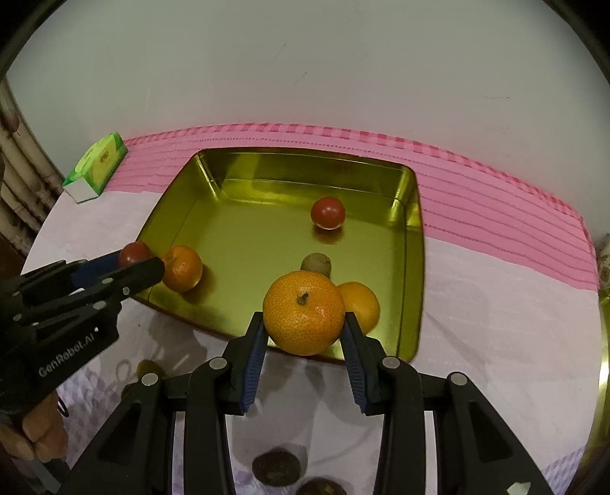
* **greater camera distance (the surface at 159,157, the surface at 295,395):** The surface at 159,157.
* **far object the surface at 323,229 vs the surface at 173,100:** The surface at 173,100.
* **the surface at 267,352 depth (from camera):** 17 centimeters.
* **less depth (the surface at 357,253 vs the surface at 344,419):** The surface at 344,419.
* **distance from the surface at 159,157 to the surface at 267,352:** 36 centimeters.
